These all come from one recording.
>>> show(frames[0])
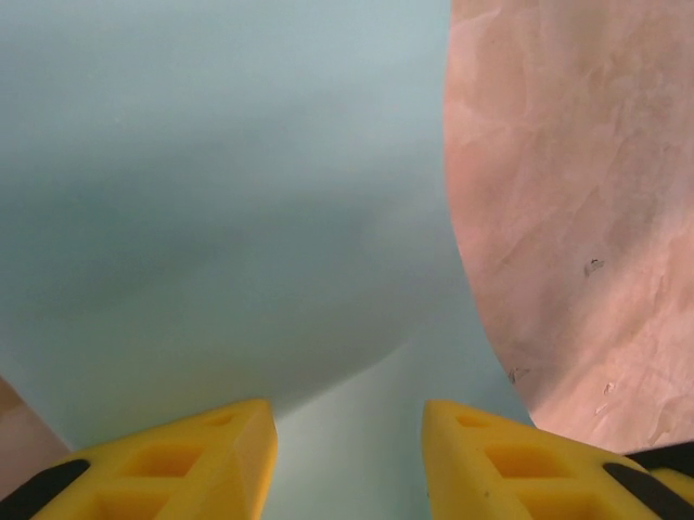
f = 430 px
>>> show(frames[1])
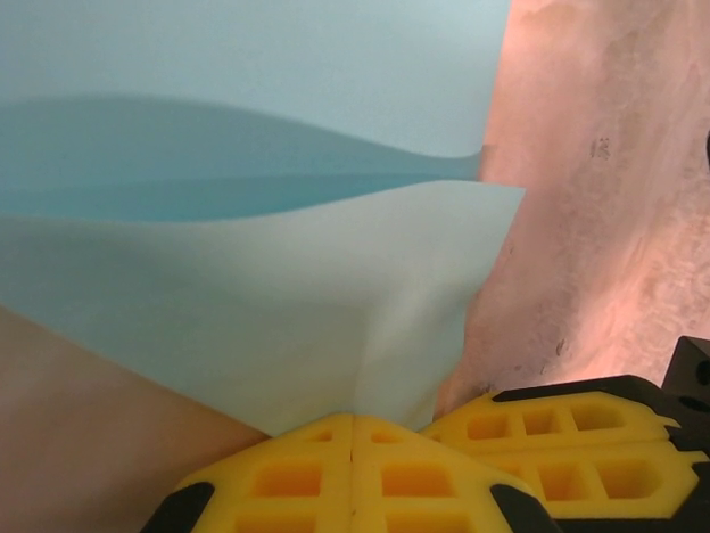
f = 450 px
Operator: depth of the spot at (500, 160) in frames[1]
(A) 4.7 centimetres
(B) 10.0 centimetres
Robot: (B) 10.0 centimetres
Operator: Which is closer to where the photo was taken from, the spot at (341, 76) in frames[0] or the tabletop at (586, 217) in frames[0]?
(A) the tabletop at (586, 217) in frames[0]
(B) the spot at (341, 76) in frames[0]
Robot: (B) the spot at (341, 76) in frames[0]
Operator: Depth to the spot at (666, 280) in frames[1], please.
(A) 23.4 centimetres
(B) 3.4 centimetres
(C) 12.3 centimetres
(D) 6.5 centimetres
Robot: (A) 23.4 centimetres
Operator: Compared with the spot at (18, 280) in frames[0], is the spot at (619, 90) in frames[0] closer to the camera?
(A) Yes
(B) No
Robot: (B) No
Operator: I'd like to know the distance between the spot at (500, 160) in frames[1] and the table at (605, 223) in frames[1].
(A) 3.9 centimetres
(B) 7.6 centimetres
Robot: (B) 7.6 centimetres
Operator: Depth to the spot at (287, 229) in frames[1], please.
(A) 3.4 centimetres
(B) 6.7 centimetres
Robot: (B) 6.7 centimetres
